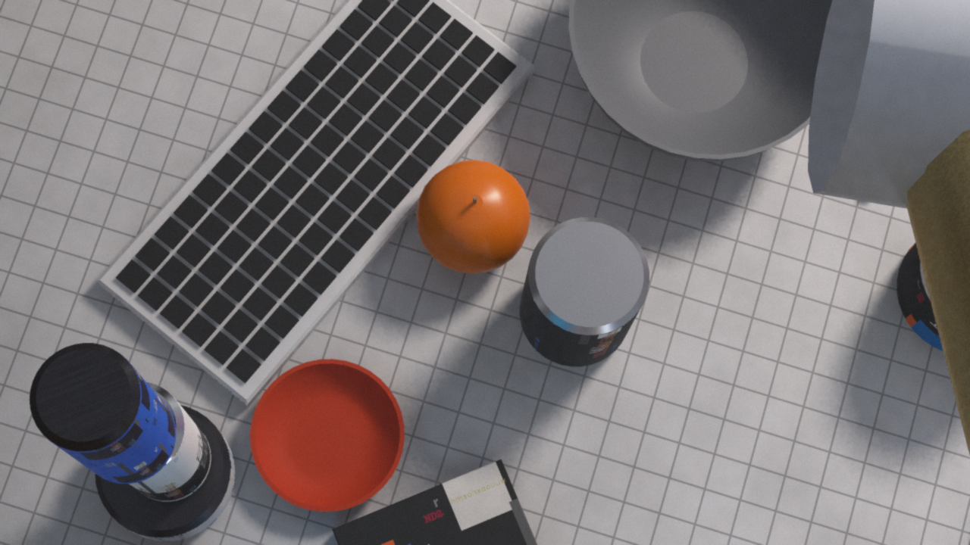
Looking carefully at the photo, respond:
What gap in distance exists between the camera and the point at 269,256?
1.159 metres

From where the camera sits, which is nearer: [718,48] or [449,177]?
[449,177]

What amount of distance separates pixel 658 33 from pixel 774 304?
0.205 meters

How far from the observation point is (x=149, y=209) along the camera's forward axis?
1.178 meters

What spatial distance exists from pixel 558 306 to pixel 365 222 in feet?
0.567

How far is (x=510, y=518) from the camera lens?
111.1 cm

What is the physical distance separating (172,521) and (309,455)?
9.9 cm

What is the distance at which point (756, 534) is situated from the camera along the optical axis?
44.86 inches

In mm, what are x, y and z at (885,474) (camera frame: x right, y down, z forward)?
(262, 132, 1152)

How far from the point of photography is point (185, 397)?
114.8 centimetres

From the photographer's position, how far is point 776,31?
1.208 meters

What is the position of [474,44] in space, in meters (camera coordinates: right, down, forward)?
(-0.007, -0.156, 1.196)

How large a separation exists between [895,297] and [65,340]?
55.3 centimetres

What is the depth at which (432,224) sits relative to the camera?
1.123m

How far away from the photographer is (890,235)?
119.1 cm
